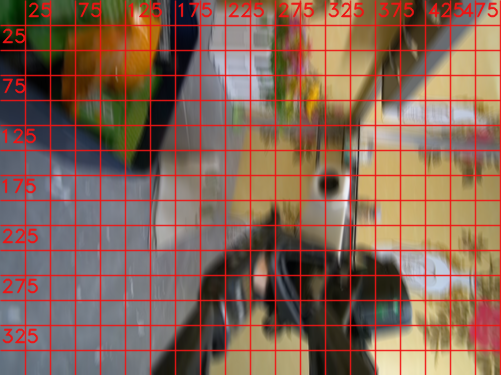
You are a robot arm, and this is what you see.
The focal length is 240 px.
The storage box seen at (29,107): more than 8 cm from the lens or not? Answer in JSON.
{"result": true}
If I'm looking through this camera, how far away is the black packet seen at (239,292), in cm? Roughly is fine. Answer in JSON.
{"result_cm": 12}
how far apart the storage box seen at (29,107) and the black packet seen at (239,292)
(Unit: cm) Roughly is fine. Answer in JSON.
{"result_cm": 14}
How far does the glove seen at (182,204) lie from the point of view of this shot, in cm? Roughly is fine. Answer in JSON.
{"result_cm": 41}
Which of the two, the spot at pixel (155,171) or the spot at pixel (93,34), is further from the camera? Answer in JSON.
{"result": "spot at pixel (155,171)"}
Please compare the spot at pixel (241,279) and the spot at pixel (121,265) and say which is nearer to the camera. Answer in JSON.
{"result": "spot at pixel (241,279)"}
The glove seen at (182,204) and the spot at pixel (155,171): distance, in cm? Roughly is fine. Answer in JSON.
{"result_cm": 9}
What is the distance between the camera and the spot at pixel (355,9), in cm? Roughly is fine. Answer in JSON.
{"result_cm": 48}
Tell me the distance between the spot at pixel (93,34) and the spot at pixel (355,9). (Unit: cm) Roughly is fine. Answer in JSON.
{"result_cm": 52}
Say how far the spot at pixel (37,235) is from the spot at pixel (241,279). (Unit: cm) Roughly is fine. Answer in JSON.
{"result_cm": 17}
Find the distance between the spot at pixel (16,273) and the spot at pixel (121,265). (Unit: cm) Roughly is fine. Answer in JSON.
{"result_cm": 12}
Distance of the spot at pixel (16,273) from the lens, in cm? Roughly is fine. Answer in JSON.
{"result_cm": 17}
